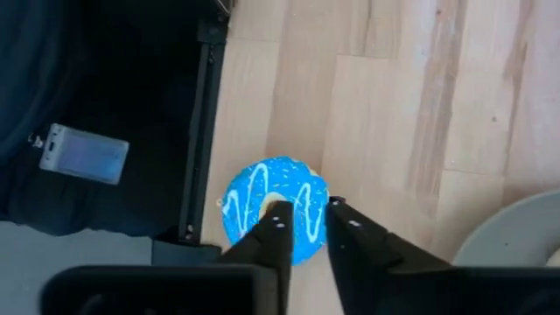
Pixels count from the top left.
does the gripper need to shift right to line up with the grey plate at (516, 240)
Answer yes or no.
Yes.
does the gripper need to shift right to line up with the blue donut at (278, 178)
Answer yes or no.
No.
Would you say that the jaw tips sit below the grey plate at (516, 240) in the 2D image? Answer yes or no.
No.
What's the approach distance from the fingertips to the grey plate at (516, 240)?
Looks like 3.0in.
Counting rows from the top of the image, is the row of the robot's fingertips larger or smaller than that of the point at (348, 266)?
The row number is smaller for the robot's fingertips.
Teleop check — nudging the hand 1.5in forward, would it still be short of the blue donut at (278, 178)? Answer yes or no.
Yes.
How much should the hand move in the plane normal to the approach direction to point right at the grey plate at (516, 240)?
Shift 6.3in right and 2.8in down.
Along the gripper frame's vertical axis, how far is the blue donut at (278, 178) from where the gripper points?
It's 1.1in down.
